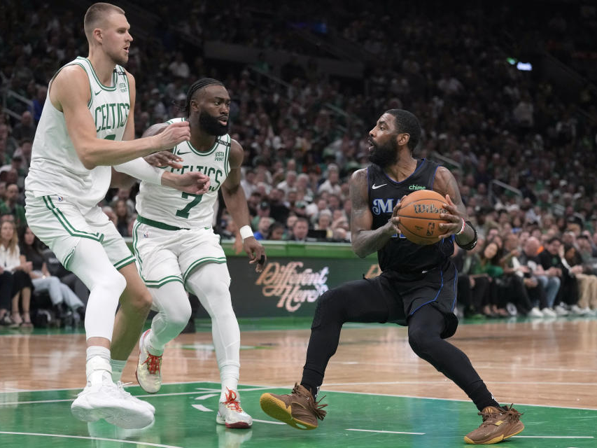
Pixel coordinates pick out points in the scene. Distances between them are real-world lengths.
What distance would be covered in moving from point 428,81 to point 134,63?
11.5 m

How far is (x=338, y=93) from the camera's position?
91.7 ft

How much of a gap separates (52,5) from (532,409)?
20798 millimetres

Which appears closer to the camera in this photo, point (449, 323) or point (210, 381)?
point (449, 323)

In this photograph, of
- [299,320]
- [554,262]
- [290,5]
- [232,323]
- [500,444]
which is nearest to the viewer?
[500,444]

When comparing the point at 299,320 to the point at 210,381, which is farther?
the point at 299,320

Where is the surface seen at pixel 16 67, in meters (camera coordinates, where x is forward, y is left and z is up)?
(19.15, 5.49, 3.04)

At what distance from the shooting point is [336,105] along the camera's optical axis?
88.5 feet

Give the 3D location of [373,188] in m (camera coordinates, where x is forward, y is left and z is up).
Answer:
(6.10, -0.46, 0.22)

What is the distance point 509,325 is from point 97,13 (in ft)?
39.0

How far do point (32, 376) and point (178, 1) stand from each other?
20420 mm

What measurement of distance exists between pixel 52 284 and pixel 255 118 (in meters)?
9.34

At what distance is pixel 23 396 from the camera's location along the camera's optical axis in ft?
23.6

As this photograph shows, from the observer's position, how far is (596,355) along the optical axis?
11.1m

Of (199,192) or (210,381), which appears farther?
(210,381)

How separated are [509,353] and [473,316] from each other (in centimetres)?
689

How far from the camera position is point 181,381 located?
8.19 metres

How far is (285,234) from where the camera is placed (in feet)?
55.9

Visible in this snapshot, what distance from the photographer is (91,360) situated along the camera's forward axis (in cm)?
520

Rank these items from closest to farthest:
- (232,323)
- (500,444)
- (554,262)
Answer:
(500,444) → (232,323) → (554,262)

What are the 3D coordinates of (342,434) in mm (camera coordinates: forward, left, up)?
(5649, -253, -1207)

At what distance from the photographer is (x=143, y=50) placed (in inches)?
937

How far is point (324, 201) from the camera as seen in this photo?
18172 millimetres
